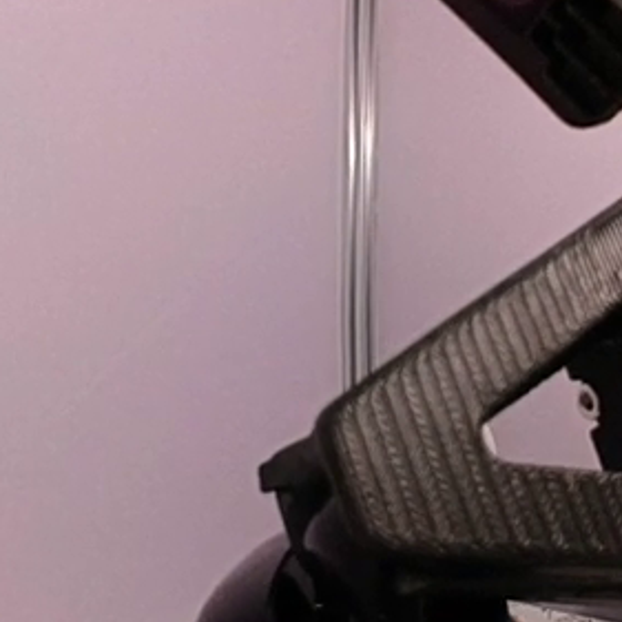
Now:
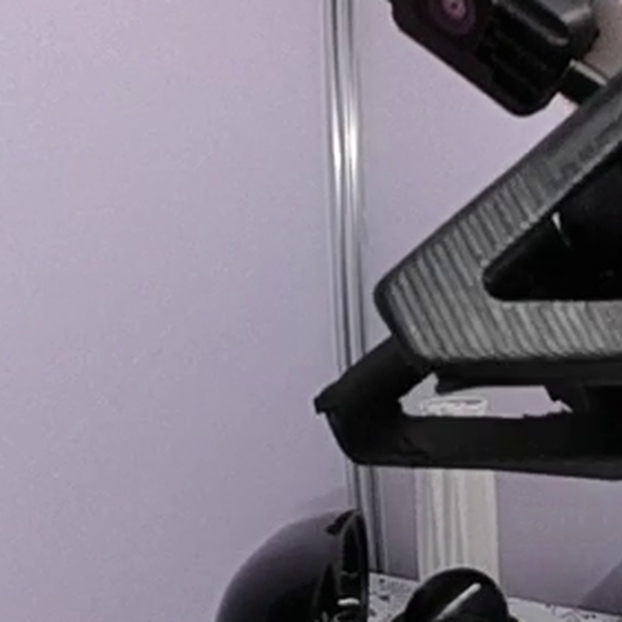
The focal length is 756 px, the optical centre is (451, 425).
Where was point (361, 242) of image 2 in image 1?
[373, 243]
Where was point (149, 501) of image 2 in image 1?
[144, 482]
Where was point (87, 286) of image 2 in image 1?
[94, 260]
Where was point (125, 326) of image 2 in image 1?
[130, 303]
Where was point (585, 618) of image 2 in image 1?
out of view
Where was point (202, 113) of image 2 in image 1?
[219, 94]
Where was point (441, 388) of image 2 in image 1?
moved
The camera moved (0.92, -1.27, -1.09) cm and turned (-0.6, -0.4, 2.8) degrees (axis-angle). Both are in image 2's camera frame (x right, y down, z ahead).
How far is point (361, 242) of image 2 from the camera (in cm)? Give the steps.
In image 1: (373, 243)
Lens distortion: small
Without the rotation = (373, 243) rotated by (0.6, 0.4, -2.8) degrees = (369, 239)
Parallax in x = 369 − 361 = 8 px, too small to triangulate
Depth ≈ 92.9 cm
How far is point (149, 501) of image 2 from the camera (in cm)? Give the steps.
In image 1: (144, 482)
Lens distortion: too large to triangulate
Depth ≈ 70.1 cm
